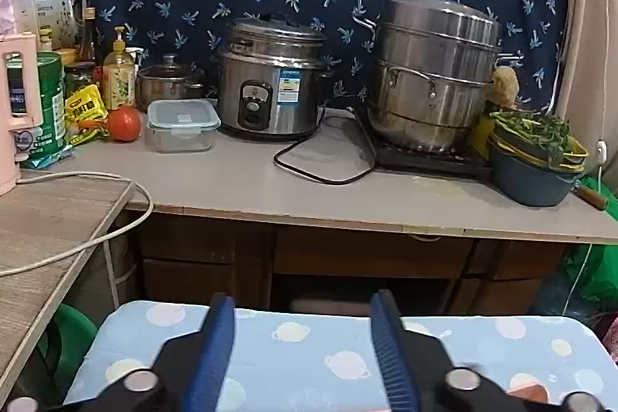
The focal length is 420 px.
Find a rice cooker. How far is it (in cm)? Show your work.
Pixel: (270, 80)
Edges: (264, 135), (276, 23)
Size in the image = √((276 - 264)² + (135 - 23)²) = 113 px
Real size ≈ 24.8 cm
Distance from the camera = focal length · real size / size in the image = 420 · 24.8 / 113 = 92.2 cm
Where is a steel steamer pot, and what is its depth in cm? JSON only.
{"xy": [435, 73], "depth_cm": 76.5}
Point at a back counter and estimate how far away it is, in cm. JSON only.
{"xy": [300, 188], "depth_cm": 74.3}
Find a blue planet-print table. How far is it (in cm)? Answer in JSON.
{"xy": [287, 349], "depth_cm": 44.6}
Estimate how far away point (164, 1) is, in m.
1.041
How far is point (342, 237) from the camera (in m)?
0.778
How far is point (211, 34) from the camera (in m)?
1.096
